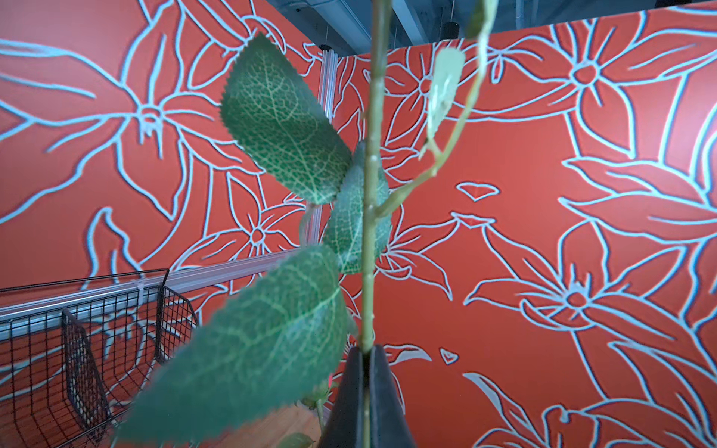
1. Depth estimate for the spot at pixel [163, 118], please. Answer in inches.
approx. 16.2 inches
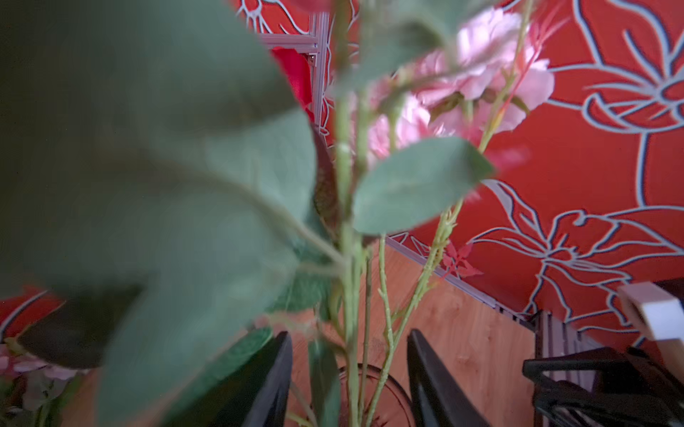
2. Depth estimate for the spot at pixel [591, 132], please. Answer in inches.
approx. 15.8 inches
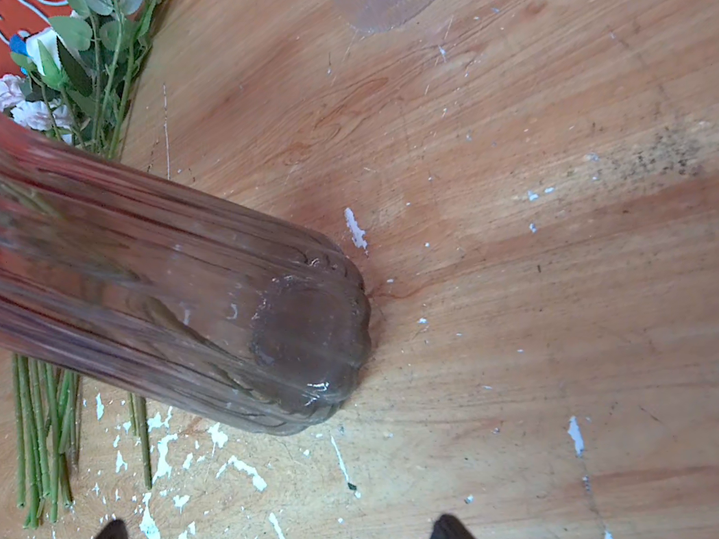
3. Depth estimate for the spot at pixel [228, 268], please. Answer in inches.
approx. 6.6 inches
